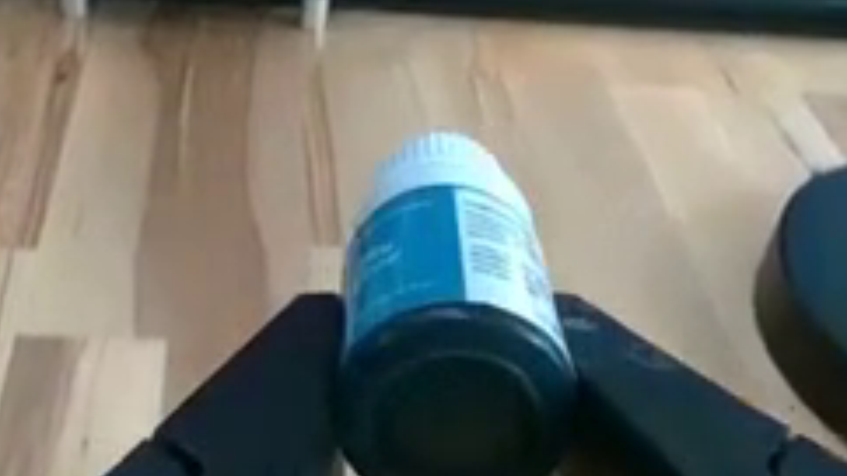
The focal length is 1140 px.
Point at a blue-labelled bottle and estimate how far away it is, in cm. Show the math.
Pixel: (446, 334)
Edge pixels: (344, 323), (558, 323)
Size in pixels = 558 - 344 = 214 px
Actual size ≈ 1.7 cm
Distance from the camera = focal length · actual size / size in pixels = 1140 · 1.7 / 214 = 9.1 cm
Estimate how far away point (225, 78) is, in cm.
46.3
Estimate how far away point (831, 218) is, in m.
0.377
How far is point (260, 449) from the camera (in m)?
0.073
